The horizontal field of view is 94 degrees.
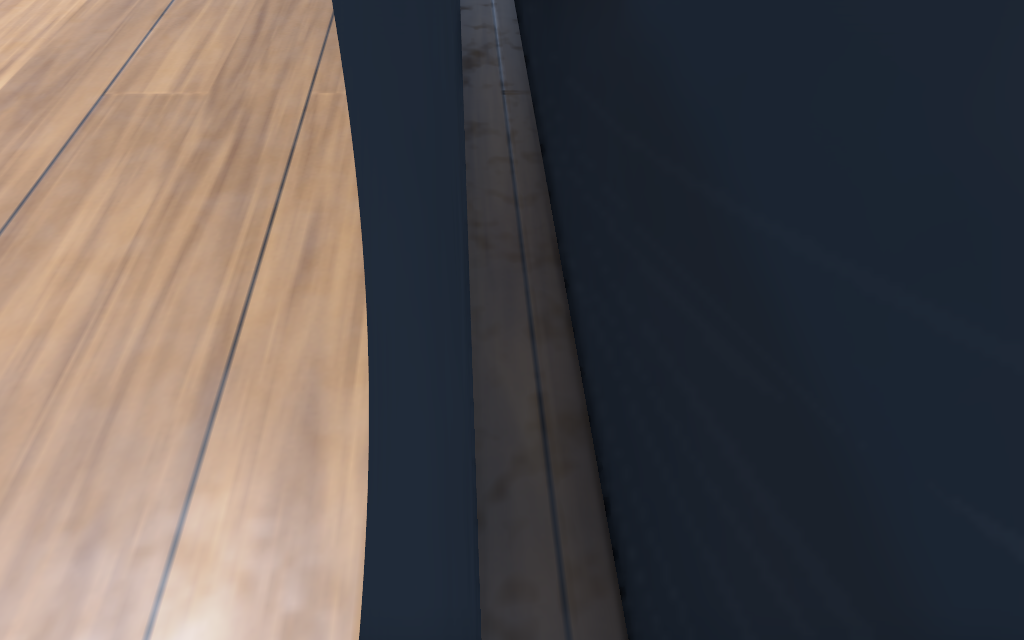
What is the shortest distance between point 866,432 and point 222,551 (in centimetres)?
40.1

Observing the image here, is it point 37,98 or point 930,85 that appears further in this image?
point 37,98

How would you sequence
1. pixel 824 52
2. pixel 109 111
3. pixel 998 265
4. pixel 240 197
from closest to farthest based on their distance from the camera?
pixel 998 265 → pixel 824 52 → pixel 240 197 → pixel 109 111

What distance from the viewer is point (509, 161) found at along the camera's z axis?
617 mm

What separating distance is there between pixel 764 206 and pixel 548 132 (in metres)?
0.45

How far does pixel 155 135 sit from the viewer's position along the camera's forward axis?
0.62m

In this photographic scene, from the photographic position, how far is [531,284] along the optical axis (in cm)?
50.1

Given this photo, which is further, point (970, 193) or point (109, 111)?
point (109, 111)

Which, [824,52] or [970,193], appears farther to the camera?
[824,52]

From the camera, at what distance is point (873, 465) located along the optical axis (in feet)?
0.38

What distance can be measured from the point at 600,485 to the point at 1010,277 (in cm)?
33.2

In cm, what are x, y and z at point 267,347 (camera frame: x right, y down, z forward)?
(-22.8, 2.6, 44.5)

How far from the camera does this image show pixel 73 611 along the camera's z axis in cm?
32.3

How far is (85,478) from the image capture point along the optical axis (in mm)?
372

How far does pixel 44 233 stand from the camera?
51.5 centimetres

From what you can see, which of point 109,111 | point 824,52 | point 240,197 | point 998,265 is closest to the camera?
point 998,265

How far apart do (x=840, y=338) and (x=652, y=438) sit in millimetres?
153

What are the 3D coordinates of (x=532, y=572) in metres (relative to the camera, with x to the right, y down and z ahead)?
(0.015, 0.184, 0.347)

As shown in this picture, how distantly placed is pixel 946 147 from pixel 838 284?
0.04m

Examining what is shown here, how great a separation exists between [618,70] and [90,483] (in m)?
0.49

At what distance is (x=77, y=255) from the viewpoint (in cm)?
49.9

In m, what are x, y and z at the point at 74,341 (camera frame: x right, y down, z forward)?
(-0.404, 0.020, 0.441)

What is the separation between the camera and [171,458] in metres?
0.38
